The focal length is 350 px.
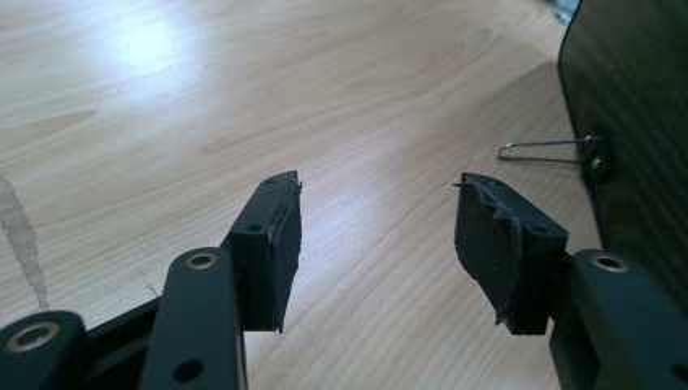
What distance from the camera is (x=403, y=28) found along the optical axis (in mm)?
315

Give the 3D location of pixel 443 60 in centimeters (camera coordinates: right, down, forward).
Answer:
(8.6, -11.6, 30.3)

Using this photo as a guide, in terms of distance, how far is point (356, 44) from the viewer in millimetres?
286

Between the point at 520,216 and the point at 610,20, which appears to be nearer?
the point at 520,216

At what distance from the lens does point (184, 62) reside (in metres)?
0.231

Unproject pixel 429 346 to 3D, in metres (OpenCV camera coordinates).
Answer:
(0.041, 0.073, 0.170)

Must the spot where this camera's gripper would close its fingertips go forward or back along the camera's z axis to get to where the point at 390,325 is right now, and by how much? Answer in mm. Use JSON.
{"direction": "forward", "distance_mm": 57}

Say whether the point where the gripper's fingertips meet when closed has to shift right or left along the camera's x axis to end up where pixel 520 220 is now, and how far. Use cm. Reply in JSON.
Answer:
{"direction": "right", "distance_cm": 2.9}

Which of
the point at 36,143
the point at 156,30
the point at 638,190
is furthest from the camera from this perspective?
the point at 156,30

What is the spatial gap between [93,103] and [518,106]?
30.4 cm

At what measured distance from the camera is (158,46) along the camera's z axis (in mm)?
233

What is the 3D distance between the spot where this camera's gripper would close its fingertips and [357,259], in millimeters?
77

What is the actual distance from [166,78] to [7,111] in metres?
0.080

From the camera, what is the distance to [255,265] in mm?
76

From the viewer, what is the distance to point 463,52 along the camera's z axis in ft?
1.038

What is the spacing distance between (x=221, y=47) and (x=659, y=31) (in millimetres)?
272

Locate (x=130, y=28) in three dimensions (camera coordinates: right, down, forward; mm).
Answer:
(-144, -113, 236)

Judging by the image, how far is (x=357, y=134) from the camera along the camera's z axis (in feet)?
0.765

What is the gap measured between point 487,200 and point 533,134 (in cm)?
22.2

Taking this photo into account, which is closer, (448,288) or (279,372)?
(279,372)

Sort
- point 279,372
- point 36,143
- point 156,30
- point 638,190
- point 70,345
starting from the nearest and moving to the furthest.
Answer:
point 70,345
point 279,372
point 36,143
point 638,190
point 156,30

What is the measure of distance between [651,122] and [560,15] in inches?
11.03

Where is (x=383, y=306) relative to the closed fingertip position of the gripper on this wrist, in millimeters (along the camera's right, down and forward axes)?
(10, 48, 62)

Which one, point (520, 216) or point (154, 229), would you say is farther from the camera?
point (154, 229)

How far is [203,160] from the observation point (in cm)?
19.5

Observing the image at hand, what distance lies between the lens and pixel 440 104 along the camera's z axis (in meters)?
0.270

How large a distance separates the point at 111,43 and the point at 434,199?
0.752 feet
